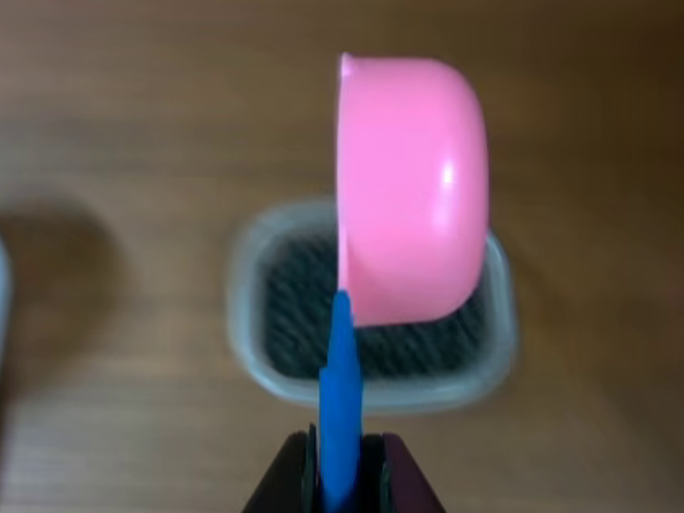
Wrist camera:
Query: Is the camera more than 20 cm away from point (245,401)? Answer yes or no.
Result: Yes
